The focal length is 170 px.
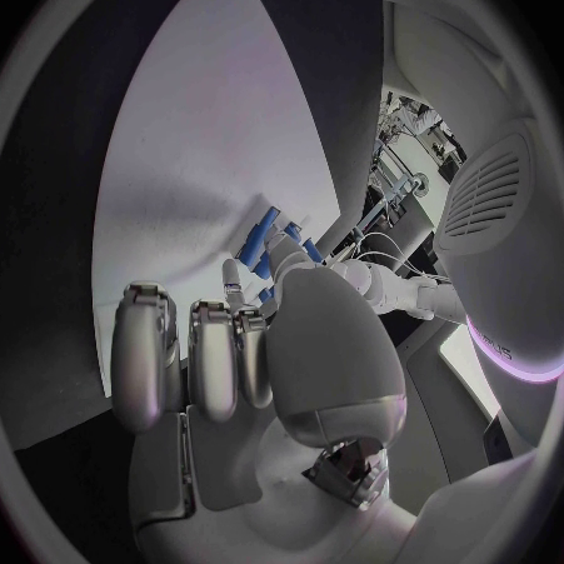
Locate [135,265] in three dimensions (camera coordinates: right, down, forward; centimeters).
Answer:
(-9.8, -0.9, 8.7)

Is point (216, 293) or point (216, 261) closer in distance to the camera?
point (216, 261)

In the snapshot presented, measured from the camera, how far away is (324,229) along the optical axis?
0.360 metres

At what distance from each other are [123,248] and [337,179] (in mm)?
255

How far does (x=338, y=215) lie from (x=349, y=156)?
0.567 feet

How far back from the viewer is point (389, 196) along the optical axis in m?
1.177

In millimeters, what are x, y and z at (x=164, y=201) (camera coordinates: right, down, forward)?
(-66, -37, 77)

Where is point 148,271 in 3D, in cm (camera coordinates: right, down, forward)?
(-9.8, -0.6, 9.9)

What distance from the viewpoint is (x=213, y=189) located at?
0.098 m

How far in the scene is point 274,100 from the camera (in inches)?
3.13

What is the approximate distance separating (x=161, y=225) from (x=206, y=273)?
7.9cm

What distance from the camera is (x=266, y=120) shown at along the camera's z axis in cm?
8.7

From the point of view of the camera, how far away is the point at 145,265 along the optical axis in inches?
3.71

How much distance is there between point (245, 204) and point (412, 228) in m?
1.645

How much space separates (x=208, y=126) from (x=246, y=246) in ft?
0.307

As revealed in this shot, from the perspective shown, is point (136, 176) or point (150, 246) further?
point (150, 246)

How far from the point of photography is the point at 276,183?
5.54 inches

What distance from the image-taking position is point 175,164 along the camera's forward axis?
2.67 inches

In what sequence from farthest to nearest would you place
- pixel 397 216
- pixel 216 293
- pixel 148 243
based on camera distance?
pixel 397 216 > pixel 216 293 > pixel 148 243

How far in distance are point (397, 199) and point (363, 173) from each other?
145.3 cm

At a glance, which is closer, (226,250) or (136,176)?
(136,176)

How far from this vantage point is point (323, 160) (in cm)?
16.5

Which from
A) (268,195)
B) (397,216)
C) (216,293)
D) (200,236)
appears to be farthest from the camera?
(397,216)
